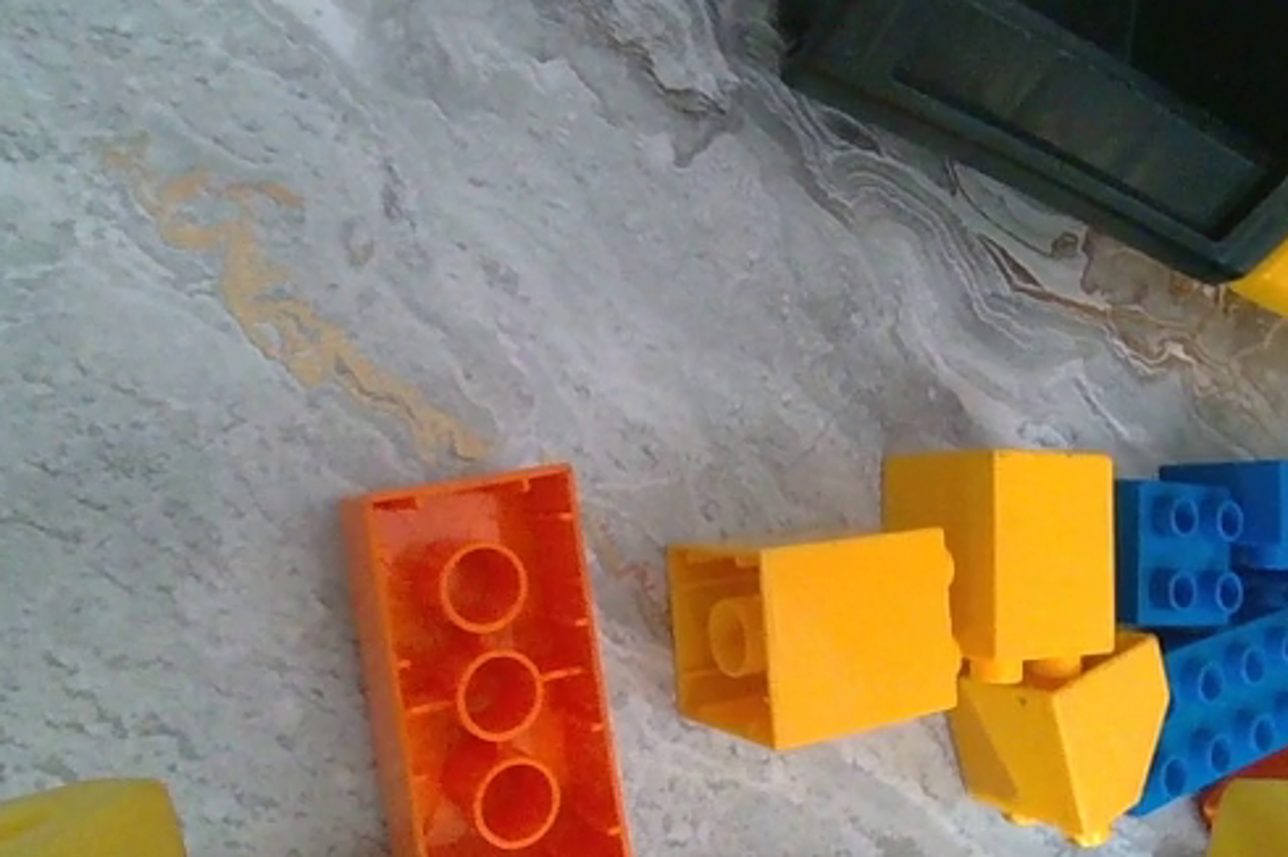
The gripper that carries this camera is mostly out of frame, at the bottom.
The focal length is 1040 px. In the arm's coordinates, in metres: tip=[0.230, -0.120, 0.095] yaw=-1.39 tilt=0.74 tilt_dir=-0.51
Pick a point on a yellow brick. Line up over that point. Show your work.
Yellow brick: at (808, 640)
Going straight down, the gripper lands at: (467, 732)
Gap right in the image ≈ 0.051 m
Gap up in the image ≈ 0.013 m
Image right, in the arm's axes = (cos(yaw), sin(yaw)) = (cos(-1.39), sin(-1.39)) = (0.180, -0.984)
Image up, in the arm's axes = (-sin(yaw), cos(yaw)) = (0.984, 0.180)
Move = gap right × image right + gap up × image up = 0.051 × (0.180, -0.984) + 0.013 × (0.984, 0.180) = (0.022, -0.048) m
New position = tip + move = (0.230, -0.120) + (0.022, -0.048) = (0.252, -0.168) m
Length of the move = √(0.022² + (-0.048)²) = 0.053 m
Lined up before moving (within 0.02 m)? 0.053 ≥ 0.02, so no
